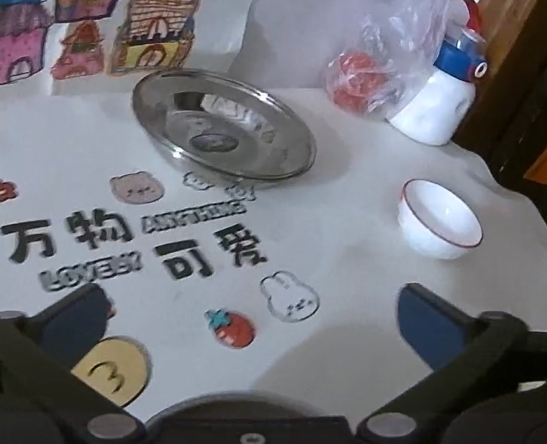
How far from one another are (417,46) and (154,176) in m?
0.329

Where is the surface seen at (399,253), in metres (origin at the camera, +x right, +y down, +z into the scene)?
(0.108, 0.028, 0.400)

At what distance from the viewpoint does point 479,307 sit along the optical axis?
1.256 feet

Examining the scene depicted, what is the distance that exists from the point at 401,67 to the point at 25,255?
1.436ft

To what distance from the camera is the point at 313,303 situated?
1.054ft

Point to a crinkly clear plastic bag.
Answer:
(401, 42)

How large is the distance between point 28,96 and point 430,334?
0.369 meters

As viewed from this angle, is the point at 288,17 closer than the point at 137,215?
No

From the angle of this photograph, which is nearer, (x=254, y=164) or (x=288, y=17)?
(x=254, y=164)

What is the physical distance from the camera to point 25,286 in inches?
9.41

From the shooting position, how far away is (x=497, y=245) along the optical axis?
472 mm

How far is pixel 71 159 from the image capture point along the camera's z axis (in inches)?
12.85

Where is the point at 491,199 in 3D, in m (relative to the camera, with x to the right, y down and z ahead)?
(0.272, -0.024, 0.549)

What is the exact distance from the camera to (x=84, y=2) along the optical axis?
331 mm

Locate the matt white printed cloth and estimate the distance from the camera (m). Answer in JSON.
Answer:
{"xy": [375, 277], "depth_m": 0.364}

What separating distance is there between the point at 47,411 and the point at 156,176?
30.1 centimetres

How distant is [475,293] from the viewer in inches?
15.62

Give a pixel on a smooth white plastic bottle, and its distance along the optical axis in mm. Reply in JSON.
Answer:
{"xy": [436, 106], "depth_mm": 552}

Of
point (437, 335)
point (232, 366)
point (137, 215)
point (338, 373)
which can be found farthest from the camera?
point (137, 215)

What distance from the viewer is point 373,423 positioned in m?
0.063
